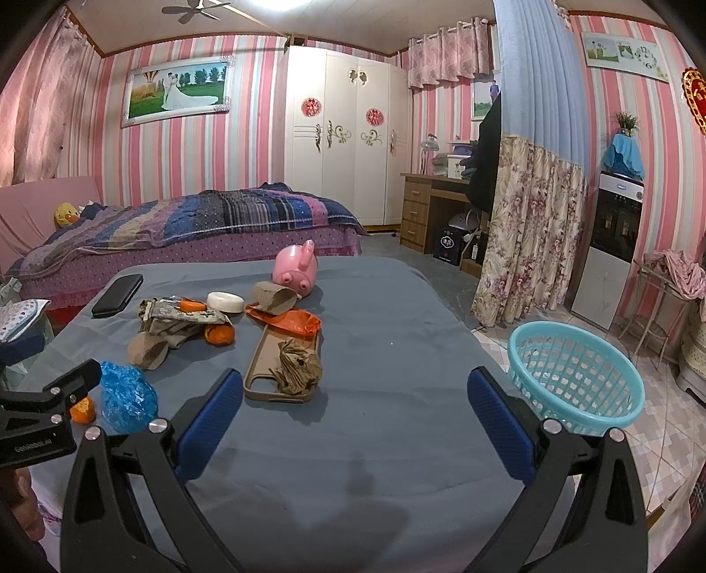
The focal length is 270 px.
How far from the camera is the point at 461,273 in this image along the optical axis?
2.048 m

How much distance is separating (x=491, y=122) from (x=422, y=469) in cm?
189.8

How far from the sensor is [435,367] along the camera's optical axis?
301 mm

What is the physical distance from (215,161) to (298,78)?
1.299 metres

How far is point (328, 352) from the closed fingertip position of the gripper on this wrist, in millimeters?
200

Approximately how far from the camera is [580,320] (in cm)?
136.2

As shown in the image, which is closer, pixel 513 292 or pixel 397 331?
pixel 397 331

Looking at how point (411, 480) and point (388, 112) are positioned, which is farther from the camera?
point (388, 112)

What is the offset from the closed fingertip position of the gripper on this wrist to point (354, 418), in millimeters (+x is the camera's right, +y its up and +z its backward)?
(-1, -84, -105)

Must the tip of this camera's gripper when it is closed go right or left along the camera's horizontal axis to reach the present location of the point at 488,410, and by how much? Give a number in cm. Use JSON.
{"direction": "right", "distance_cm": 4.9}

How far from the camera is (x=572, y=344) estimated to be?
14.27 inches

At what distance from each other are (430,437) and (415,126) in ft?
11.392

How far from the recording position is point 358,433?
0.715 ft

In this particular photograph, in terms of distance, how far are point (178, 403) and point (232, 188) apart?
3.117 m

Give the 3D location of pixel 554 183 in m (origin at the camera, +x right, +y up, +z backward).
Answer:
(1.019, 0.539, -1.023)

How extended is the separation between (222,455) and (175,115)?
336.3cm

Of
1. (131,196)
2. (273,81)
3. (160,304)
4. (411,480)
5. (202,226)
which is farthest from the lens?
(273,81)

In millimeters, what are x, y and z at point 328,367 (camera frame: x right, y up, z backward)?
(-29, -88, -298)

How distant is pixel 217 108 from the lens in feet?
7.462

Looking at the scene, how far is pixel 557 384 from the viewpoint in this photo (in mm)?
383

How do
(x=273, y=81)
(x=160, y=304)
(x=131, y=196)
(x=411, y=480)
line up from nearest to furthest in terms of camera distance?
(x=411, y=480)
(x=160, y=304)
(x=131, y=196)
(x=273, y=81)

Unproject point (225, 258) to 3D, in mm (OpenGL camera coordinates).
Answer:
(-609, 148, -1187)

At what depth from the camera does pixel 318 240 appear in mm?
1382

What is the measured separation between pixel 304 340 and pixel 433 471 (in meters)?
0.220

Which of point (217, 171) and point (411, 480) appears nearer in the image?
point (411, 480)

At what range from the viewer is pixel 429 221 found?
2.350m

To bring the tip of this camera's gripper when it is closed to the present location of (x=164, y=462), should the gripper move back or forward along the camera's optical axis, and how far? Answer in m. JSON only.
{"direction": "back", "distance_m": 0.082}
